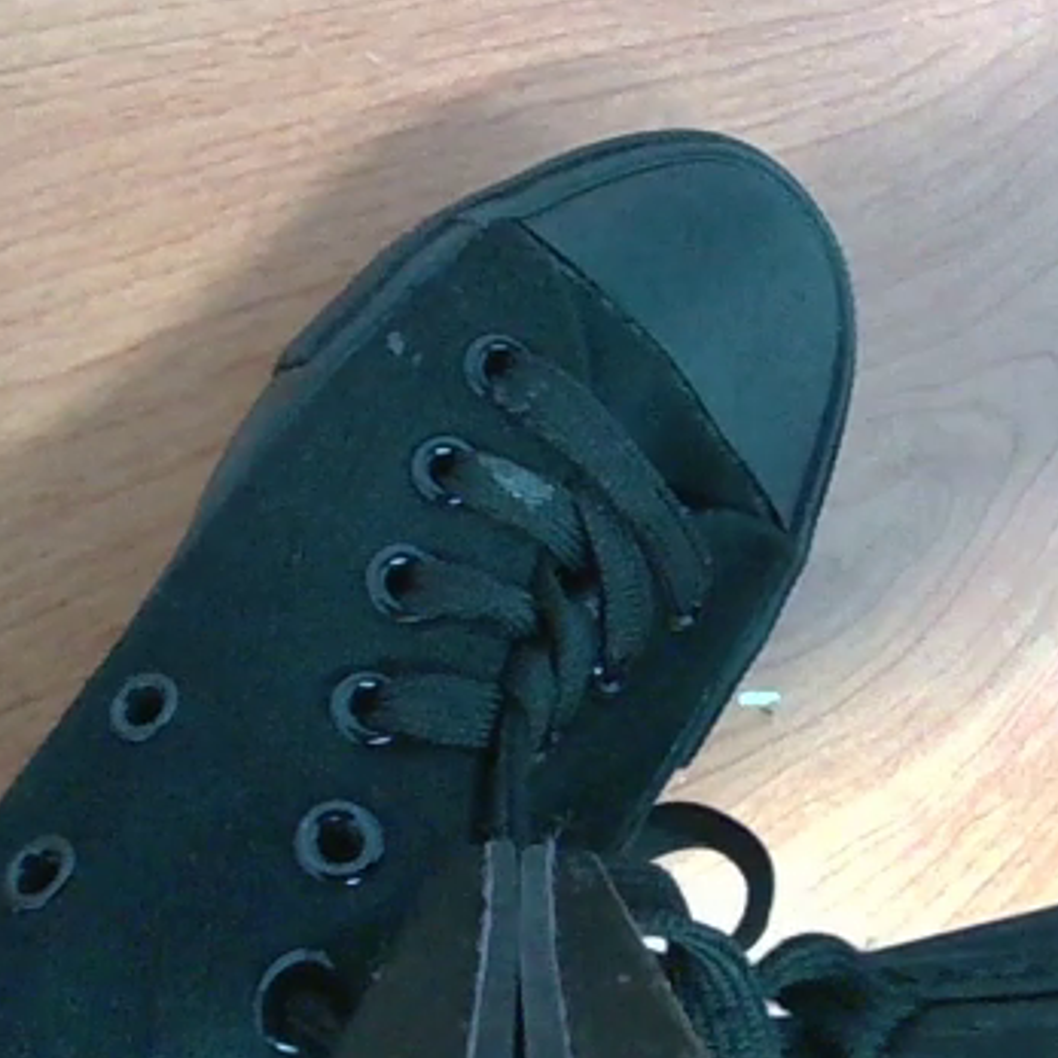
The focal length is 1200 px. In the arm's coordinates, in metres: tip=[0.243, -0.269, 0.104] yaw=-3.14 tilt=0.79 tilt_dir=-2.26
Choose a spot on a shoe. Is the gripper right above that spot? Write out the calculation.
Shoe: at (486, 562)
Going straight down, the gripper lands at: (321, 853)
Gap right in the image ≈ 0.024 m
Gap up in the image ≈ 0.033 m
Image right, in the arm's axes = (cos(yaw), sin(yaw)) = (cos(-3.14), sin(-3.14)) = (-1.000, -0.002)
Image up, in the arm's axes = (-sin(yaw), cos(yaw)) = (0.002, -1.000)
Move = gap right · image right + gap up · image up = 0.024 · (-1.000, -0.002) + 0.033 · (0.002, -1.000) = (-0.024, -0.033) m
Goal = tip + move = (0.243, -0.269) + (-0.024, -0.033) = (0.219, -0.302) m
Distance to move = √((-0.024)² + (-0.033)²) = 0.041 m
Lined up (within 0.02 m)? 0.041 ≥ 0.02, so no
